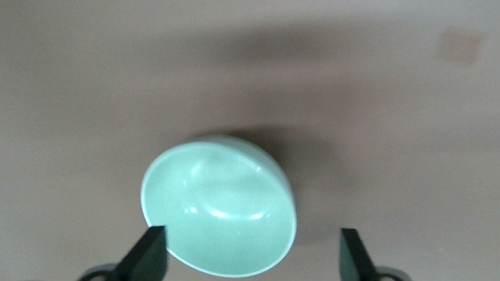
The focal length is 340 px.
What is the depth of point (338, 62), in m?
0.269
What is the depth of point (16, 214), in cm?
39.5
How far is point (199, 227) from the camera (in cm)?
30.5
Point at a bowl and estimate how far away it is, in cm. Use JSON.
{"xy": [220, 194], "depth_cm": 31.1}
